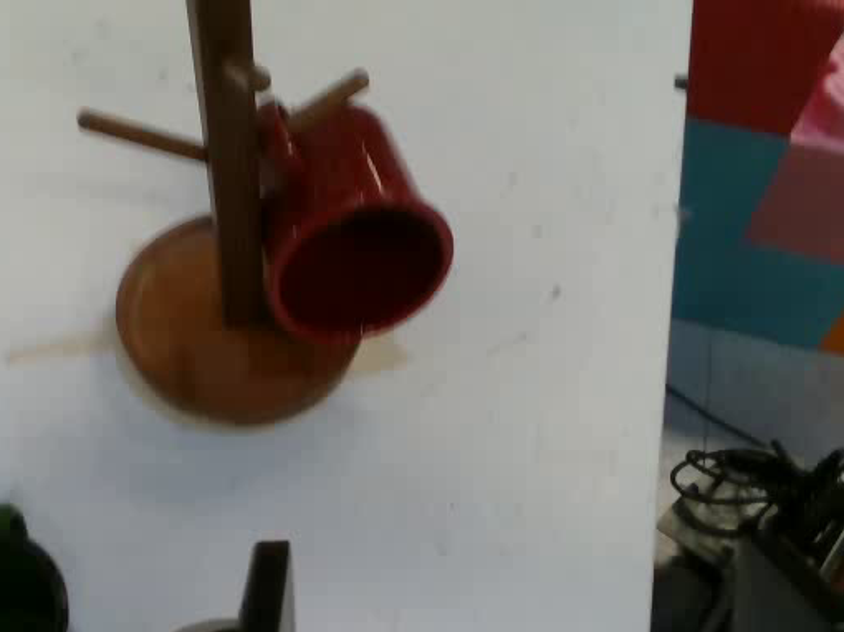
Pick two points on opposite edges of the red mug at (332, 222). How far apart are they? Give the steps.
Actual size: about 9.0 cm
Opposite edges: (263, 225), (440, 218)
Apparent size = sqrt((440 - 263)^2 + (225 - 218)^2) = 177 px
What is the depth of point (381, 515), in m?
0.542
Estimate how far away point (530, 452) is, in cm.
56.4
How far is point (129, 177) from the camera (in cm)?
67.4
